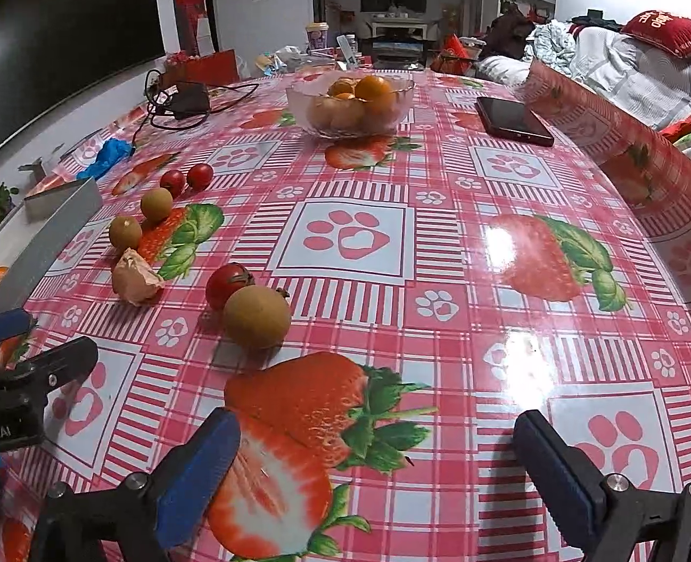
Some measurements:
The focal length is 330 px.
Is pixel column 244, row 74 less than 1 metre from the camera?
no
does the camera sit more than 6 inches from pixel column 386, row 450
no
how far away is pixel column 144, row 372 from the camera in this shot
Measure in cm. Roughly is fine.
Pixel column 144, row 372 sits about 13 centimetres away.
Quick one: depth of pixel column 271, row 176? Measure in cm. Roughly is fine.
About 25 centimetres from the camera.
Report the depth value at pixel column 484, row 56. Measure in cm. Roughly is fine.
It's about 195 centimetres away.
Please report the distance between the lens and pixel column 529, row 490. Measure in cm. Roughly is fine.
That's 8 centimetres.
